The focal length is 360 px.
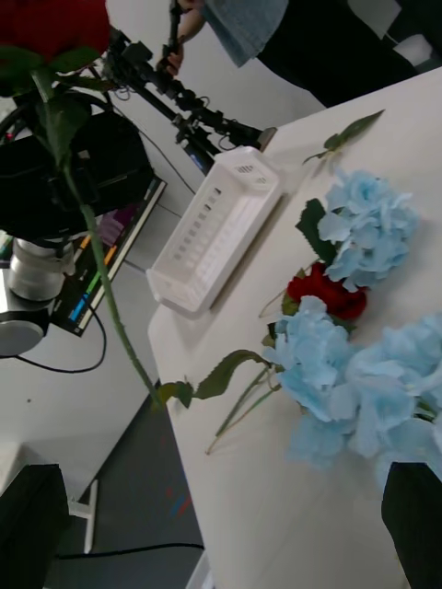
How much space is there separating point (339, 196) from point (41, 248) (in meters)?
0.370

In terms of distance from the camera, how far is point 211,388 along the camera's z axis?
0.417 metres

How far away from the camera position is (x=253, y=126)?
2.506m

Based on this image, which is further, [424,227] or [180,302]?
[180,302]

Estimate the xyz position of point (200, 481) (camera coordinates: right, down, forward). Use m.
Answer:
(-0.023, 0.270, 0.521)

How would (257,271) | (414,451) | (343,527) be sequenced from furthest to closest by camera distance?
(257,271), (343,527), (414,451)

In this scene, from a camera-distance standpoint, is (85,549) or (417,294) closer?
(417,294)

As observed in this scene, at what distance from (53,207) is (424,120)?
49.6 centimetres

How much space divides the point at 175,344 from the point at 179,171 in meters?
1.845

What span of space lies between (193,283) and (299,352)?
634 mm

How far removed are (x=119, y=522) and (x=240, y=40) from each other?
271.5 cm

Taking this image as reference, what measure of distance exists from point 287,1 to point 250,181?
0.853 metres

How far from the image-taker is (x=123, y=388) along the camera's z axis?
285.4 centimetres

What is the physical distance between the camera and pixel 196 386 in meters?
0.674

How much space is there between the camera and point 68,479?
2987mm

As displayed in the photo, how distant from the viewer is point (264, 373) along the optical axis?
1.687 feet

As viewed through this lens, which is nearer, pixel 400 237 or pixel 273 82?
pixel 400 237

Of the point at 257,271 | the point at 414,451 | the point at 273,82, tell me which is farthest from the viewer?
the point at 273,82

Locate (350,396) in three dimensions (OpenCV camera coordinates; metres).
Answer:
(0.097, 0.073, 0.262)

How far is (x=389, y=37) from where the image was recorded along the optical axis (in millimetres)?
2305

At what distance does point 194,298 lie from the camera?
87.6 centimetres

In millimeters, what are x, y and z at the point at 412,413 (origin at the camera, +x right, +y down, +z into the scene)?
(108, 65, 198)

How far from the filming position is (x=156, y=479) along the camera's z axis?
7.144 ft
